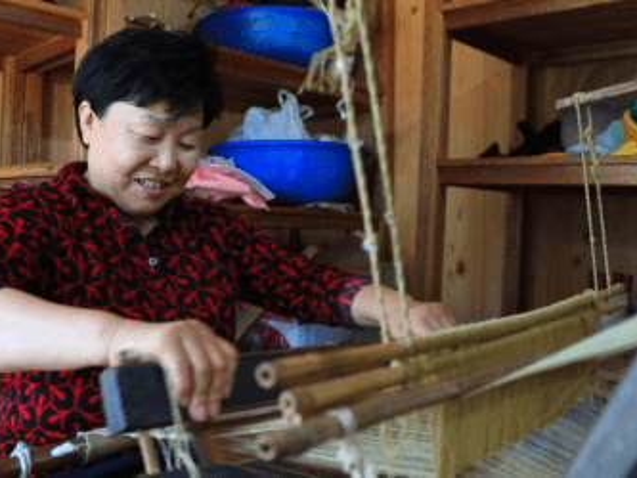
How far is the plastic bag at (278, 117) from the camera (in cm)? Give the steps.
Edges: (227, 139), (311, 137)
Real size ≈ 22.7 cm
Size in pixels = √((311 - 227)² + (139 - 137)²) = 84 px
Focal length ≈ 670 px
Depth = focal length · real size / size in pixels = 670 · 22.7 / 84 = 181.1 cm
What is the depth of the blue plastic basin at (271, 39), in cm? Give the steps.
Edges: (206, 14), (330, 46)
Real size ≈ 34.1 cm
Size in pixels = √((330 - 206)² + (46 - 14)²) = 128 px
Depth = focal length · real size / size in pixels = 670 · 34.1 / 128 = 178.5 cm
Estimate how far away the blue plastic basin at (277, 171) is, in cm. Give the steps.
Edges: (208, 154), (351, 154)
Real size ≈ 37.0 cm
Size in pixels = 351 - 208 = 143 px
Depth = focal length · real size / size in pixels = 670 · 37.0 / 143 = 173.4 cm
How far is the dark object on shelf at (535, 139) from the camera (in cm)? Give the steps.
Edges: (511, 150), (563, 150)
Real size ≈ 13.5 cm
Size in pixels = 563 - 511 = 52 px
Depth = focal length · real size / size in pixels = 670 · 13.5 / 52 = 173.9 cm
